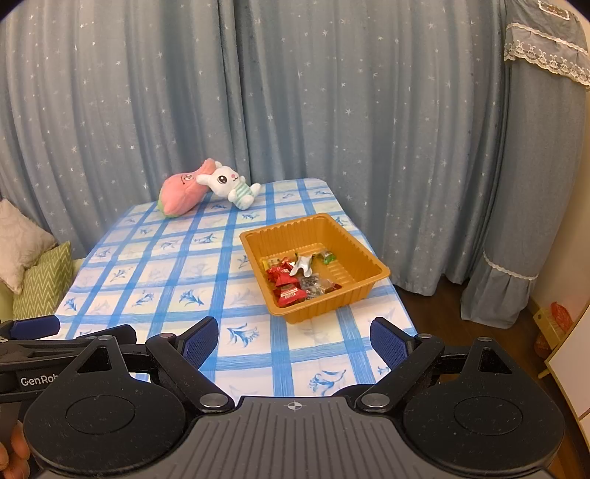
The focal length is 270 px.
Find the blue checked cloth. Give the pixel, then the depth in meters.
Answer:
[166,280], 0.592 meters

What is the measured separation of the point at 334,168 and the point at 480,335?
1164 millimetres

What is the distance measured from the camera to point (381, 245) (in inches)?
55.99

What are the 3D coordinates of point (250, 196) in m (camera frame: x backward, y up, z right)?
(-0.823, 0.179, -0.131)

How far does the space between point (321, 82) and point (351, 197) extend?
0.51 m

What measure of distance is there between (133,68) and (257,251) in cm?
90.7

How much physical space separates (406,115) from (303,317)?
1009mm

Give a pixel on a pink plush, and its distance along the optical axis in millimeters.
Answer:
(183, 192), 810 millimeters

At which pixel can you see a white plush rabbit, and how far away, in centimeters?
[232, 184], 80.9 centimeters

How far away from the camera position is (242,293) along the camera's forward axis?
1.785ft

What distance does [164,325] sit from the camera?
18.78 inches

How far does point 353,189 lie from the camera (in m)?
1.14

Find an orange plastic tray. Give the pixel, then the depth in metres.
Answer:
(363, 258), 0.512 metres

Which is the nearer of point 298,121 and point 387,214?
point 298,121

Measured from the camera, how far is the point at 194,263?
64.0 centimetres

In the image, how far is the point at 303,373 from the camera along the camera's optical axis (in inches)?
15.04

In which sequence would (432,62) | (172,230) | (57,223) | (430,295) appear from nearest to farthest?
(172,230), (432,62), (57,223), (430,295)

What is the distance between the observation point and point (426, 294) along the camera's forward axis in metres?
1.47

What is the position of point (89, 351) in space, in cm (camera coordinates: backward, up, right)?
(-6.9, -3.2, -6.8)

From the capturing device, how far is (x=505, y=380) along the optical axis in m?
0.05

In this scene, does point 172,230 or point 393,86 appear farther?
point 393,86
